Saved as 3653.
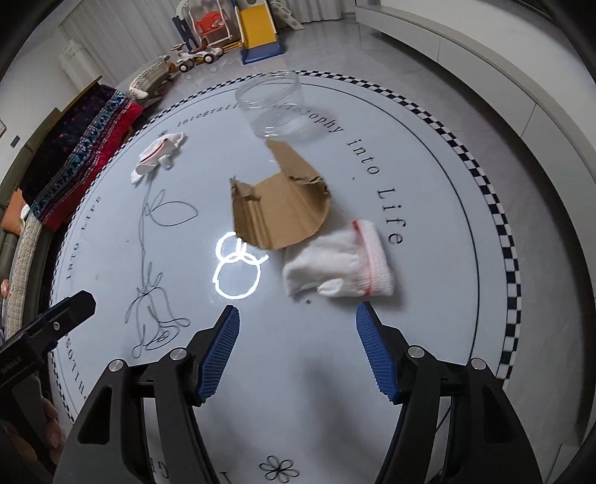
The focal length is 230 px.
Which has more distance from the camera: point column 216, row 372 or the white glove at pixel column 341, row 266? white glove at pixel column 341, row 266
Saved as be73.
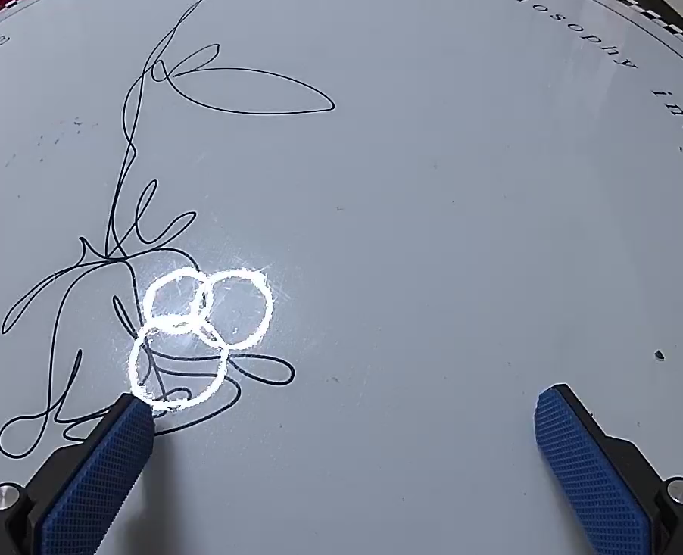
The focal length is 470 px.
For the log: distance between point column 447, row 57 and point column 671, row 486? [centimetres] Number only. 21.7
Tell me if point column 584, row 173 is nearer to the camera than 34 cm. yes
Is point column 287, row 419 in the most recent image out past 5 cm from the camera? yes
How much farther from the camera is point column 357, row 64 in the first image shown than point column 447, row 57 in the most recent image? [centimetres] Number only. 91.7
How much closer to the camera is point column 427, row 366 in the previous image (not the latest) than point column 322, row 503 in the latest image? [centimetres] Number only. 4.1
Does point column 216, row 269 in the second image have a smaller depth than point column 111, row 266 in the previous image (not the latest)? yes
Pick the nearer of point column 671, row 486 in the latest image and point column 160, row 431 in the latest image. point column 671, row 486 in the latest image
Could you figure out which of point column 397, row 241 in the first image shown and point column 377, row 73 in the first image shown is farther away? point column 377, row 73 in the first image shown
